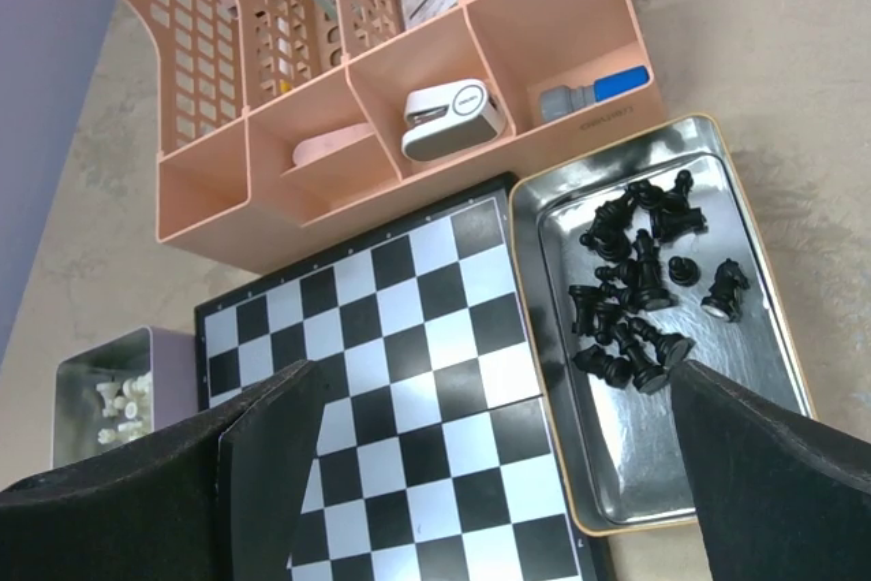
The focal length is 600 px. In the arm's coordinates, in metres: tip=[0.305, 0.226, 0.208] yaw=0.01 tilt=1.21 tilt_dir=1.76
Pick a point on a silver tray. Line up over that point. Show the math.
Silver tray: pixel (621, 462)
Spot straight below the gripper: (654, 428)
Offset right in the picture ~ -0.018 m
Offset up in the picture ~ -0.017 m
Picture right, in the arm's axes = (cos(yaw), sin(yaw)) = (cos(0.01), sin(0.01)) = (1.000, 0.010)
Picture up, in the arm's axes = (-sin(yaw), cos(yaw)) = (-0.010, 1.000)
Move = offset right * picture right + offset up * picture up = -0.018 * (1.000, 0.010) + (-0.017) * (-0.010, 1.000) = (-0.018, -0.017) m
Goal = tip + move = (0.305, 0.226) + (-0.018, -0.017) = (0.287, 0.209) m
Distance to move = sqrt((-0.018)**2 + (-0.017)**2) = 0.025 m
Lined up before moving (within 0.02 m)? 0.025 >= 0.02, so no
